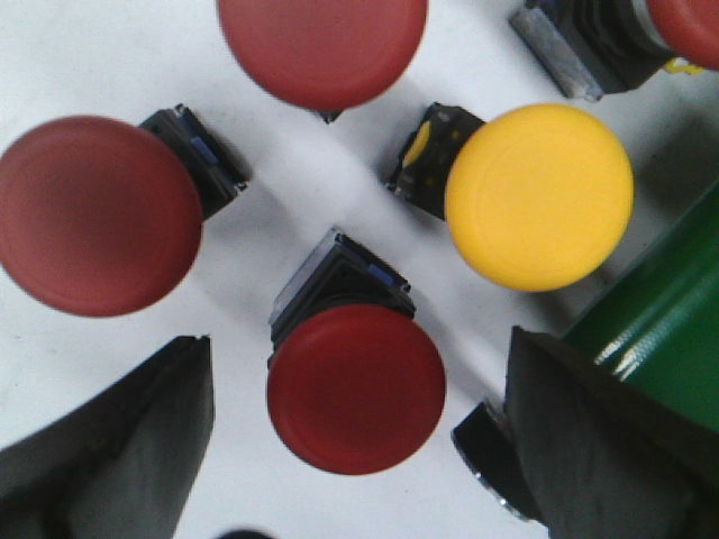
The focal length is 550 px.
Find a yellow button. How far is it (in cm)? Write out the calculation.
Pixel: (540, 188)
Edges: (539, 104), (539, 290)
Size in pixels = 290 − 104 = 186 px
Physical size ≈ 3.7 cm
Depth = focal length × physical size / size in pixels = 550 × 3.7 / 186 = 10.9 cm
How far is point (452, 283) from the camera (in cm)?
19.2
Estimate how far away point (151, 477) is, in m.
0.09
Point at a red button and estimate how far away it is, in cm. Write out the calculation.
Pixel: (355, 384)
Edges: (267, 390), (445, 390)
Size in pixels = 445 − 267 = 178 px
Physical size ≈ 3.8 cm
Depth = focal length × physical size / size in pixels = 550 × 3.8 / 178 = 11.7 cm
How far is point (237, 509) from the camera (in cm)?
20.2
